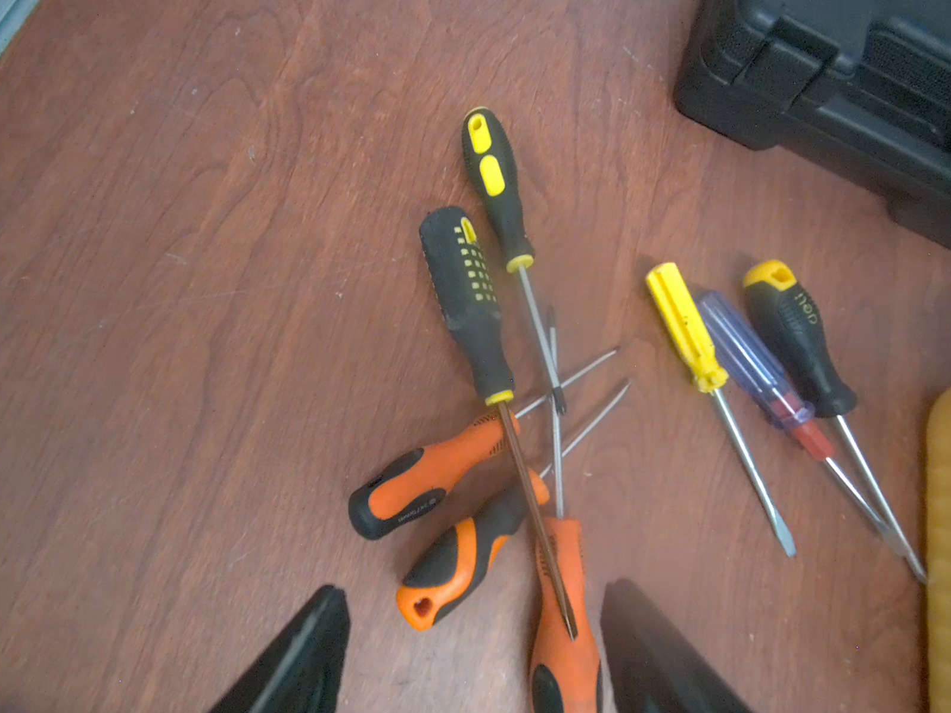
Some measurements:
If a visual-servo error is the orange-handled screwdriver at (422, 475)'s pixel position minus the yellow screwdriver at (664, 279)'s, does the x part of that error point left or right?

left

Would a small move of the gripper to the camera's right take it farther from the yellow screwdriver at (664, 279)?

no

